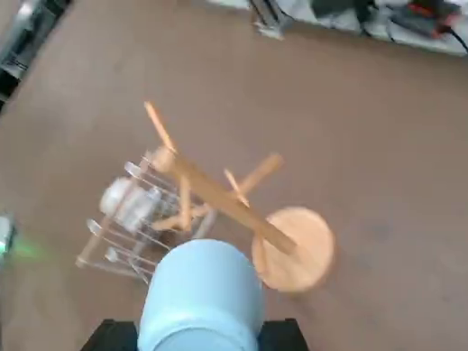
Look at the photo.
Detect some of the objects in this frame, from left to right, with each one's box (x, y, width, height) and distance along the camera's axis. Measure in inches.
- white wire dish rack: [78, 157, 138, 127], 33.3 in
- wooden mug tree: [78, 102, 257, 189], 23.3 in

